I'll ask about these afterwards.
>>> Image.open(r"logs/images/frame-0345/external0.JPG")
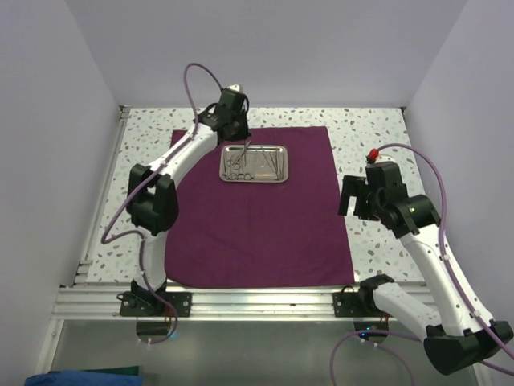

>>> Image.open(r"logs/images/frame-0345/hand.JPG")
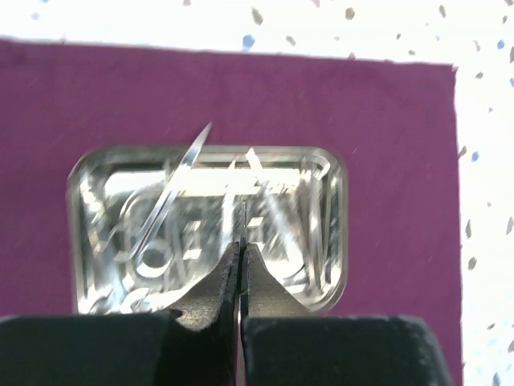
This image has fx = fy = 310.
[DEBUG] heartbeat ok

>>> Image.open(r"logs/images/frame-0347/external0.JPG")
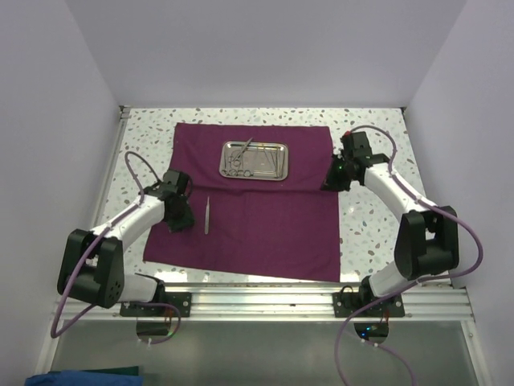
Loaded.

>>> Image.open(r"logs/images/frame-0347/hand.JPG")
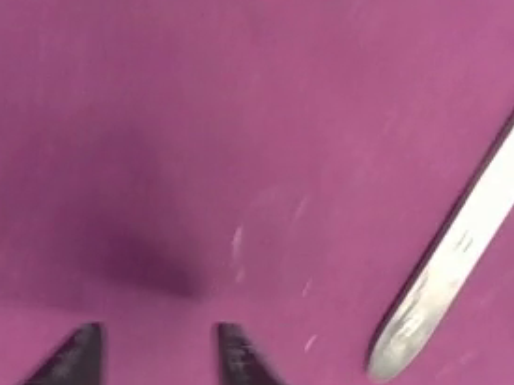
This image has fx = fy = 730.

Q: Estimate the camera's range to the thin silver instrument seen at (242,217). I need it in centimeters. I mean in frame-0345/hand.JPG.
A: 29.1 cm
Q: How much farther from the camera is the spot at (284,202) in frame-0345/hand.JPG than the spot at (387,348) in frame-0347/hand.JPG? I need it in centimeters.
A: 12.6 cm
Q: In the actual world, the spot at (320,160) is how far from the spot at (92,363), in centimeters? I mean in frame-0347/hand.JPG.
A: 6.1 cm
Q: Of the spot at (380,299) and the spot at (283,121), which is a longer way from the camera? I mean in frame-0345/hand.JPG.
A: The spot at (380,299)
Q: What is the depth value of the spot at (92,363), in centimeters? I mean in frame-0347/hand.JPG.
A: 12.4 cm
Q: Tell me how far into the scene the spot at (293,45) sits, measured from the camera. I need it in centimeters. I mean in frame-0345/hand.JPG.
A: 30.3 cm
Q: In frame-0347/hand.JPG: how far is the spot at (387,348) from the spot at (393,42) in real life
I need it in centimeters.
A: 7.5 cm
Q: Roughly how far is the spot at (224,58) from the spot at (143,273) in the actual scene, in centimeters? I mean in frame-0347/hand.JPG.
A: 5.1 cm
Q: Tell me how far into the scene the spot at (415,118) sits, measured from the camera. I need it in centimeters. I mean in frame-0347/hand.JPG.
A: 14.9 cm
